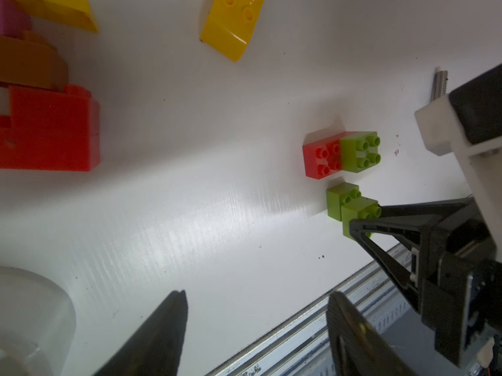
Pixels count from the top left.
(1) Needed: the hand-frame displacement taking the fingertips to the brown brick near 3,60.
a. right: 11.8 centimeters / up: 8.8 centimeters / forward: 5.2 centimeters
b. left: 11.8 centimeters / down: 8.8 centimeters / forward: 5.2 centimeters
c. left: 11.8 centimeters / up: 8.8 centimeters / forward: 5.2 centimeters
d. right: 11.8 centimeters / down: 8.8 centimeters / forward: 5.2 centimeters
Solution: c
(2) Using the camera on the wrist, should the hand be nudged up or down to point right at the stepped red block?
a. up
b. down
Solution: a
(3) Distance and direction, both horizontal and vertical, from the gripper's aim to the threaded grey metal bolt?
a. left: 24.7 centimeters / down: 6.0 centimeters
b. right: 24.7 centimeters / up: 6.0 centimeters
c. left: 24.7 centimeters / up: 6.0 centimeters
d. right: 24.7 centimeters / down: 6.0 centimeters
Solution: b
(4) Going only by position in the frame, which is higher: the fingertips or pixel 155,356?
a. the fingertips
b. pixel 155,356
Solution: a
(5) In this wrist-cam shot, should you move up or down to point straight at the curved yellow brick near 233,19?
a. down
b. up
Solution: b
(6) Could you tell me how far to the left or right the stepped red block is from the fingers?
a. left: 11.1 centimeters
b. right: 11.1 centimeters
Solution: a
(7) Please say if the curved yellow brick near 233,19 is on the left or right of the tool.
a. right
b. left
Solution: b
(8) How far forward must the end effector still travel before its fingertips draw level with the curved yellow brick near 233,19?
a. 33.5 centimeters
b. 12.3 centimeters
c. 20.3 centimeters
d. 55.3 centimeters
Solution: b
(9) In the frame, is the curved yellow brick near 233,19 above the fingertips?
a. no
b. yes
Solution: b
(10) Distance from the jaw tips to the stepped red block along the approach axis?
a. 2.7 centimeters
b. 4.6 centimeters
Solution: b
